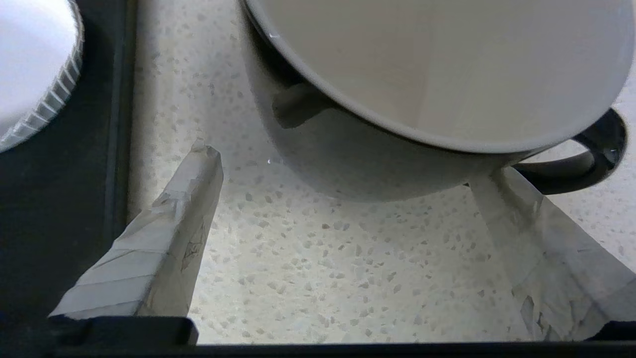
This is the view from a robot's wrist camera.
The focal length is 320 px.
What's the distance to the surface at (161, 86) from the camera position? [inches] 5.9 inches
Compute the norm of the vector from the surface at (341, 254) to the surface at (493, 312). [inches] 2.9 inches
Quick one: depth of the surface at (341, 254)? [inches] 5.6 inches
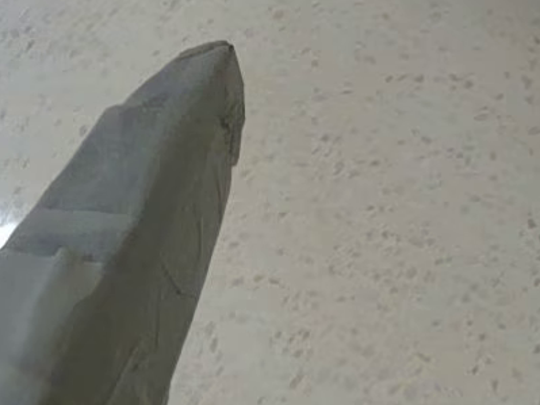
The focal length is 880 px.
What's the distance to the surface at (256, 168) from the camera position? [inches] 13.4 inches
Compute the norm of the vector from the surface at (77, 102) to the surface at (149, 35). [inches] 1.5 inches
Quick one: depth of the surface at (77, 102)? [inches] 14.9 inches
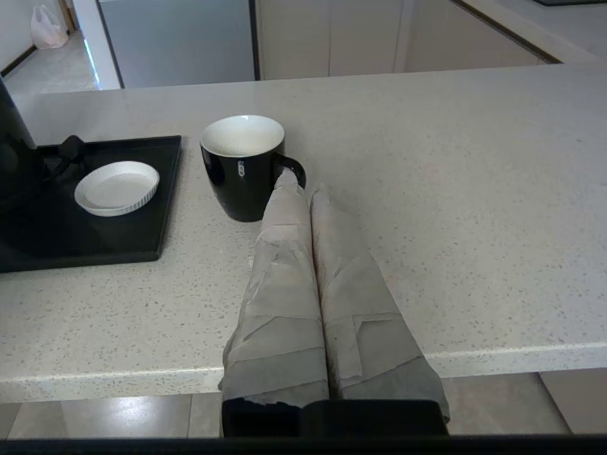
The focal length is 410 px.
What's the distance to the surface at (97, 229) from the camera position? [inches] 15.8 inches
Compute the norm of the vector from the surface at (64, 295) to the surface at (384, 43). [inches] 65.9 inches
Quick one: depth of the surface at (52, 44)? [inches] 157.0 inches
